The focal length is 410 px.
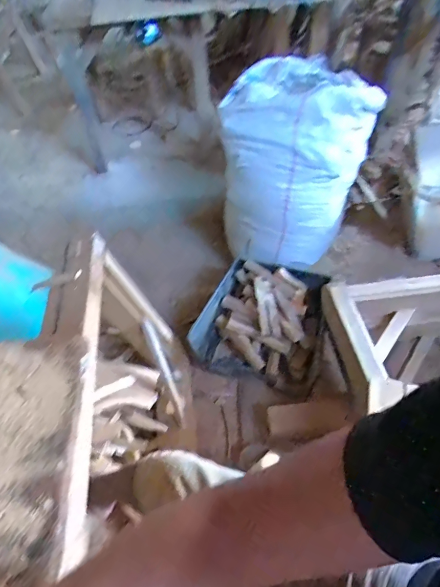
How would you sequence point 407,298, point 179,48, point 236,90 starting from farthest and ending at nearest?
point 179,48 > point 236,90 > point 407,298

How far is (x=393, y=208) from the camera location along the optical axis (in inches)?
69.89

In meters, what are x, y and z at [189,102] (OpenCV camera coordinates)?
(-0.172, -1.082, 2.293)

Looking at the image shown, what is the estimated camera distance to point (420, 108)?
6.160 ft

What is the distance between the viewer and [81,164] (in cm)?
203.0

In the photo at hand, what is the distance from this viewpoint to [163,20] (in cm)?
196.7

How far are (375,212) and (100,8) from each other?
176.7 centimetres

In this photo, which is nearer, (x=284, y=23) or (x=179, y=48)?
(x=179, y=48)

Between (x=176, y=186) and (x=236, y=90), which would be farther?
(x=176, y=186)

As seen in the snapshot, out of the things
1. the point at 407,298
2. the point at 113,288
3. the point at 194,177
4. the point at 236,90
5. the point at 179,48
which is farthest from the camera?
the point at 179,48

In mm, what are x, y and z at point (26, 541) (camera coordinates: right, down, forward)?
(-176, 224, 367)

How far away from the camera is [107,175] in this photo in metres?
2.037

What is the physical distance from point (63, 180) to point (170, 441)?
149.4cm

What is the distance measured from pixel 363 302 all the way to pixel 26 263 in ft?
3.547

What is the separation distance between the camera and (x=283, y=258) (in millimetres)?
1556

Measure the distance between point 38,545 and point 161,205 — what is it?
1.785 meters

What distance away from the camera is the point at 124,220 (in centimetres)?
215.9

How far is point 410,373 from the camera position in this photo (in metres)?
1.443

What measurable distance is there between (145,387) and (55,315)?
16.40 inches

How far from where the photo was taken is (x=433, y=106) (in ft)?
6.202

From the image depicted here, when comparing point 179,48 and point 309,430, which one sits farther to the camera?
point 179,48

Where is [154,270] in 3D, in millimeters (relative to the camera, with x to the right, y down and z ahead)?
(-368, -128, 2284)

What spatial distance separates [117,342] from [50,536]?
1091 mm
